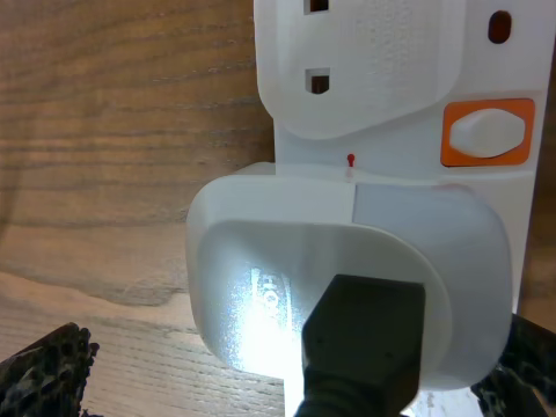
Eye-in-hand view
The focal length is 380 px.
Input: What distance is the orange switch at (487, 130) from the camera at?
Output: 0.089 meters
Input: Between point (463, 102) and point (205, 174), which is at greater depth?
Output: point (205, 174)
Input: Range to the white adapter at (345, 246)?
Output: 0.070 meters
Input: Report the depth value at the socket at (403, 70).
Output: 0.086 meters
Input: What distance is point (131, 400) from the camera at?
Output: 0.184 meters
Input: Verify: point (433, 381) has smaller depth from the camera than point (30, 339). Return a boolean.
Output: true
